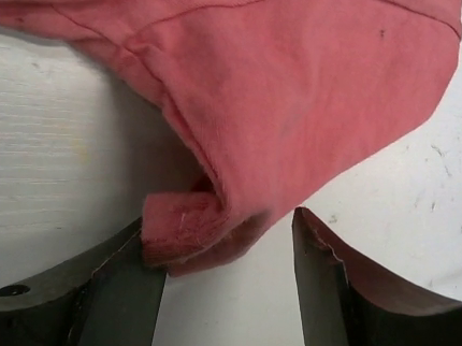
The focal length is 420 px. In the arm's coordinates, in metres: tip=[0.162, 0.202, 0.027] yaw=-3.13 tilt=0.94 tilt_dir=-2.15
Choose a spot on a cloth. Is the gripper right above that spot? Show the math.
Cloth: pixel (289, 35)
Spot straight below the gripper: (232, 218)
Error right in the picture ≈ 0.030 m
Error up in the picture ≈ 0.067 m
Picture right, in the arm's axes = (cos(yaw), sin(yaw)) = (cos(-3.13), sin(-3.13)) = (-1.000, -0.012)
Picture up, in the arm's axes = (-sin(yaw), cos(yaw)) = (0.012, -1.000)
Move = error right · picture right + error up · picture up = 0.030 · (-1.000, -0.012) + 0.067 · (0.012, -1.000) = (-0.029, -0.067) m
Goal = tip + move = (0.162, 0.202) + (-0.029, -0.067) = (0.133, 0.135) m
Distance to move = √((-0.029)² + (-0.067)²) = 0.073 m
Lined up (within 0.02 m)? 0.073 ≥ 0.02, so no
